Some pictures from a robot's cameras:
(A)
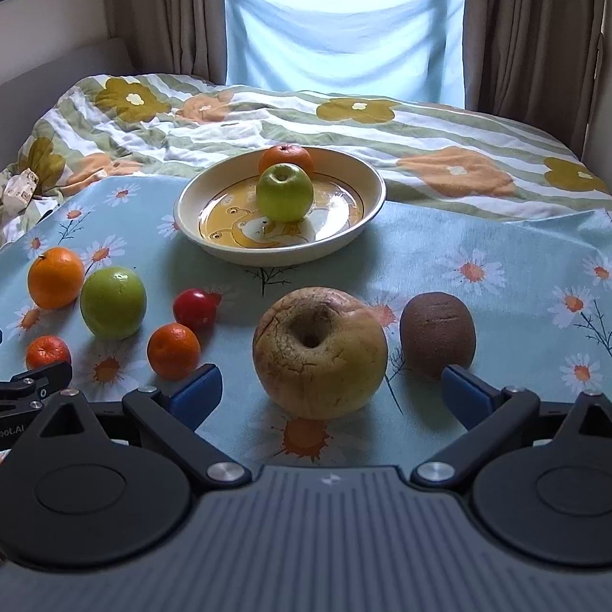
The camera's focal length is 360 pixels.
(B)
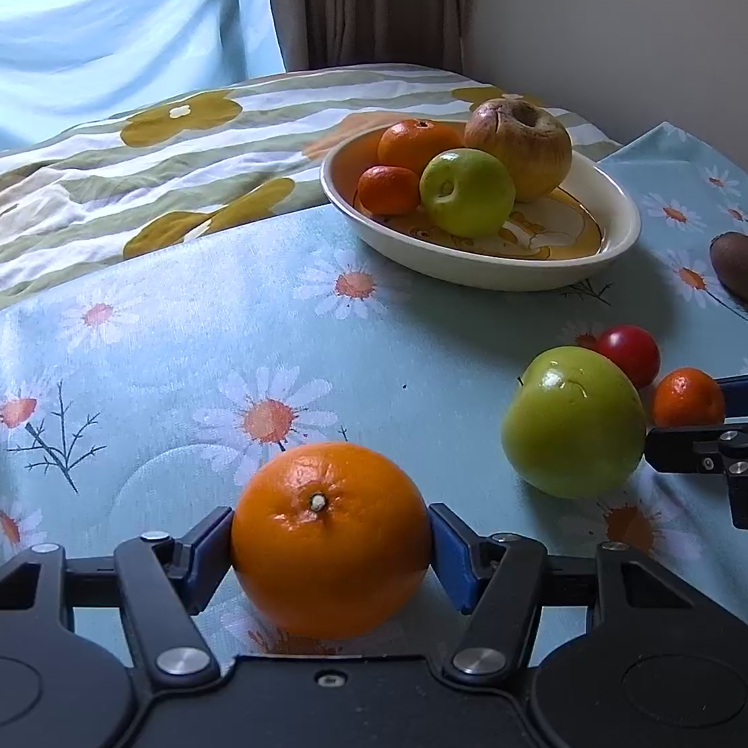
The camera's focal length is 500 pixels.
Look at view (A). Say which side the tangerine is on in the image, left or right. left
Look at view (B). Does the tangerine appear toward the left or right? right
